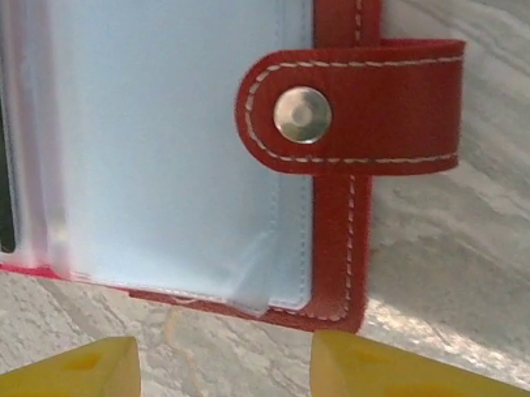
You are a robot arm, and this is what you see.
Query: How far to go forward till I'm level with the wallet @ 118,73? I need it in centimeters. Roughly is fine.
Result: 5 centimeters
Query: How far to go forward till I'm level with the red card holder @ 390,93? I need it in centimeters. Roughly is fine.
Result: 1 centimeter
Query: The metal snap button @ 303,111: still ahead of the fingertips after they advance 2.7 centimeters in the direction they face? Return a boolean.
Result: false
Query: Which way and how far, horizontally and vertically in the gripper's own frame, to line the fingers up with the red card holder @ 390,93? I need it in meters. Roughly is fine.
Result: right 0.03 meters and up 0.05 meters
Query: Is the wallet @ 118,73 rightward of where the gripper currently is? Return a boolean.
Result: false
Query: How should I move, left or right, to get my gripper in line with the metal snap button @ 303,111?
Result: right
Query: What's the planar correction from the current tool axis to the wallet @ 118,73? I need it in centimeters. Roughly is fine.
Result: left 2 centimeters and up 4 centimeters
